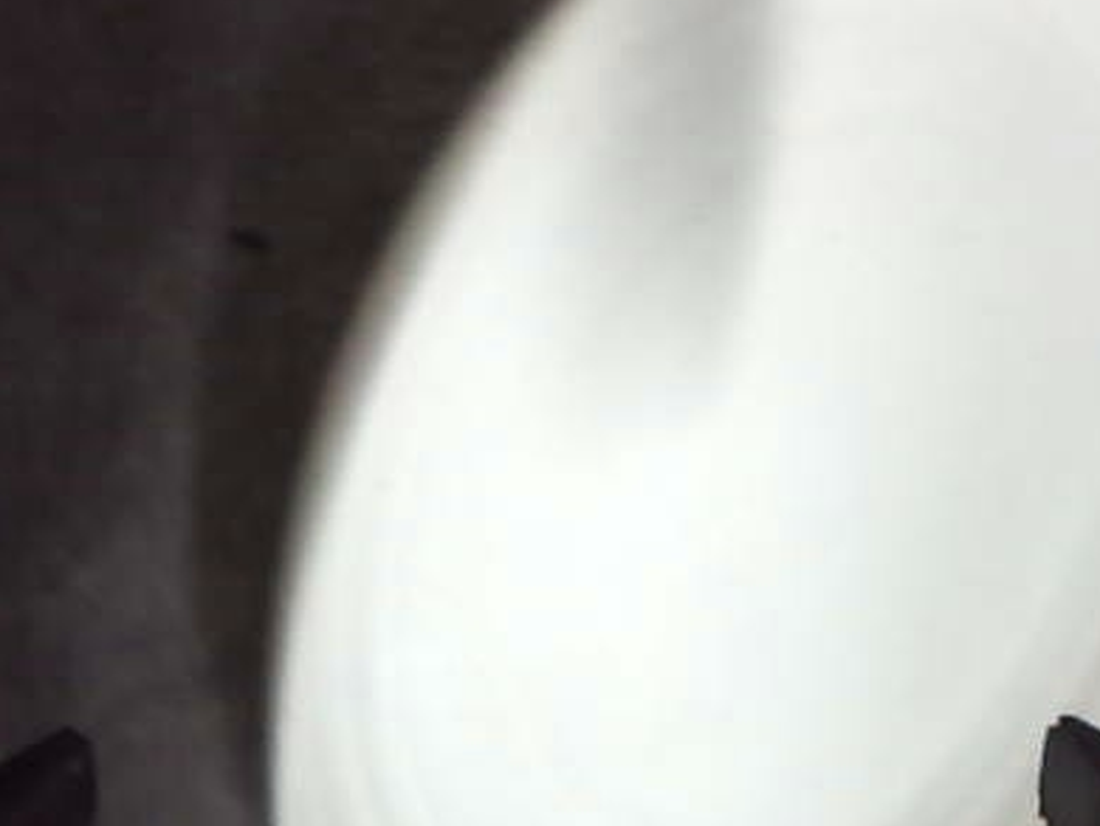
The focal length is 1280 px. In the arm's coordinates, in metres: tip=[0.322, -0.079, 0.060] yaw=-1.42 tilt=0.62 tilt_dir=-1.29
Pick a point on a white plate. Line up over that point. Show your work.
White plate: pixel (844, 393)
Spot straight below the gripper: (409, 635)
Error right in the picture ≈ 0.075 m
Error up in the picture ≈ 0.018 m
Picture right, in the arm's axes = (cos(yaw), sin(yaw)) = (cos(-1.42), sin(-1.42)) = (0.150, -0.989)
Picture up, in the arm's axes = (-sin(yaw), cos(yaw)) = (0.989, 0.150)
Move = error right × picture right + error up × picture up = 0.075 × (0.150, -0.989) + 0.018 × (0.989, 0.150) = (0.029, -0.071) m
Goal = tip + move = (0.322, -0.079) + (0.029, -0.071) = (0.351, -0.150) m
Length of the move = √(0.029² + (-0.071)²) = 0.077 m
Lined up before moving (within 0.02 m)? 0.077 ≥ 0.02, so no
